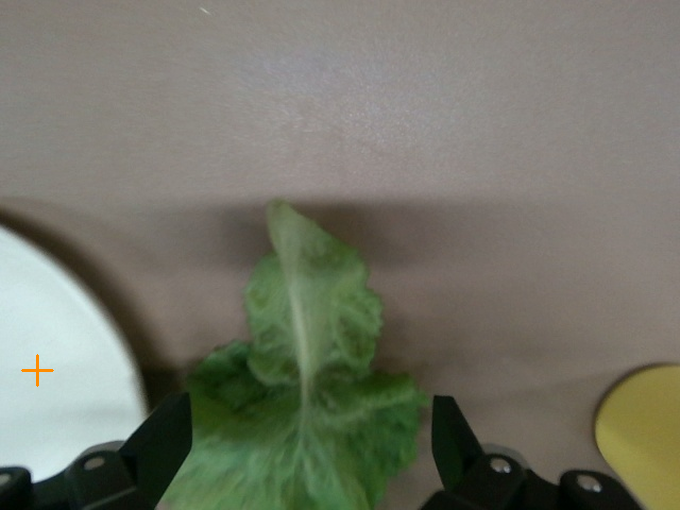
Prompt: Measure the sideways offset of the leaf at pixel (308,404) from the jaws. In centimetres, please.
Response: My estimate is 0.4 cm left.

